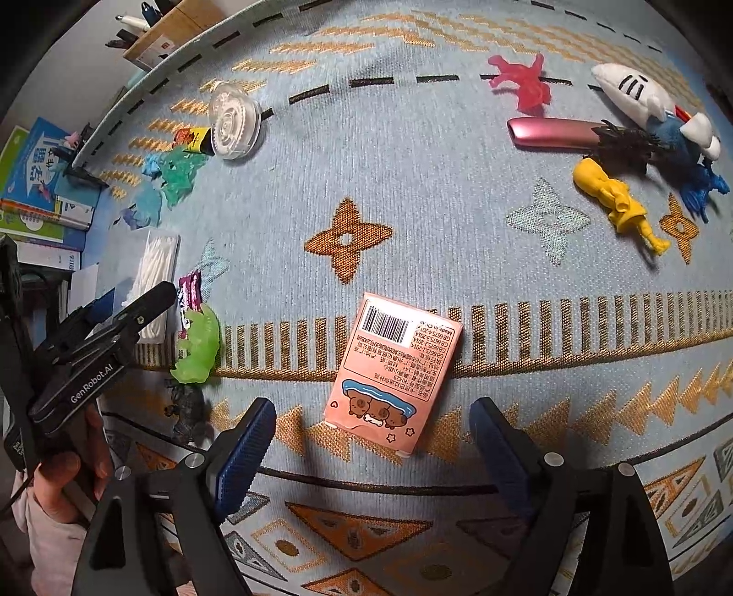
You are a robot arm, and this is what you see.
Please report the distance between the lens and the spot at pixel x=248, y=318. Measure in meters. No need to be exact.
Somewhere near 0.15 meters.
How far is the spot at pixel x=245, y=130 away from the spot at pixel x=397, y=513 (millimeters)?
Close to 244 millimeters.
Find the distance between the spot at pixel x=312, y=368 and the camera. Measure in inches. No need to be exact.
I'd estimate 5 inches.
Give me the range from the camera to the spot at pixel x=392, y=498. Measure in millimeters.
Approximately 126 millimeters.
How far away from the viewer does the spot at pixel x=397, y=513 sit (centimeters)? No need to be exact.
It's about 12 centimeters away.
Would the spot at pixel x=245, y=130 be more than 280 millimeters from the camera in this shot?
No
